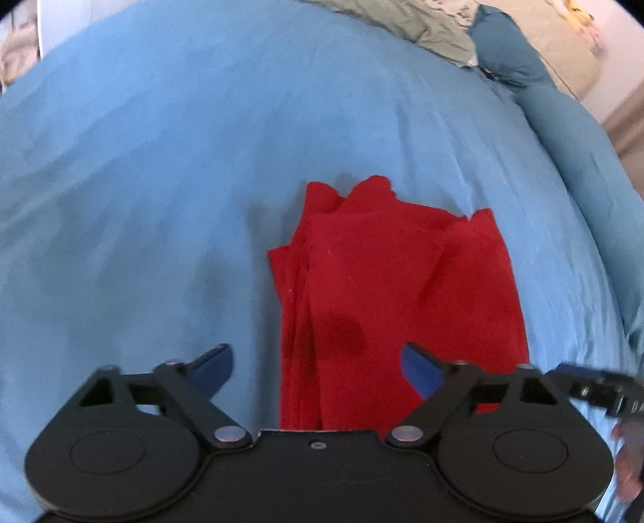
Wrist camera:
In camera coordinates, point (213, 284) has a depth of 183 millimetres.
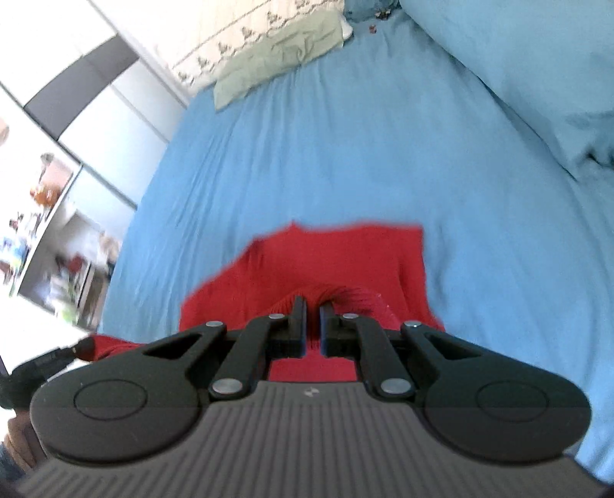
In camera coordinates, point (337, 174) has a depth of 581 millimetres.
